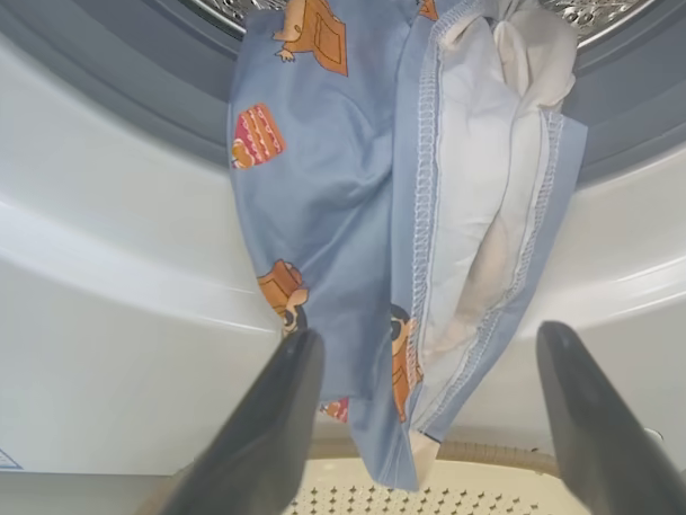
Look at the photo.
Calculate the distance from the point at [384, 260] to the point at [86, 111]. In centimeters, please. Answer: 11.3
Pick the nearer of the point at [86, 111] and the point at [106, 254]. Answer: point at [86, 111]
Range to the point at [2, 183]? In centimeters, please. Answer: 22.4
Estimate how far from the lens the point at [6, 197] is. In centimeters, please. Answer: 22.8
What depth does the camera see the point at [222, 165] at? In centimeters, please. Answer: 21.4
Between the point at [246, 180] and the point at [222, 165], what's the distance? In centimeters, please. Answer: 2.2
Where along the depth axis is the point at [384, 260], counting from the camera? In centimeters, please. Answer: 20.4
